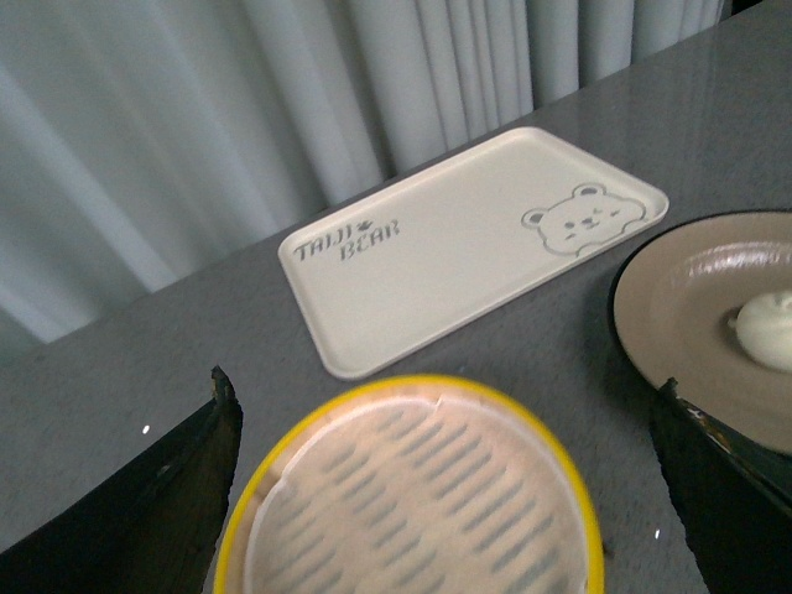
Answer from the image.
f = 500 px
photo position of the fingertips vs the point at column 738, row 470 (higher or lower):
higher
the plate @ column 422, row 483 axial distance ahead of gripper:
0.15 m
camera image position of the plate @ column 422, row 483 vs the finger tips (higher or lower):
lower
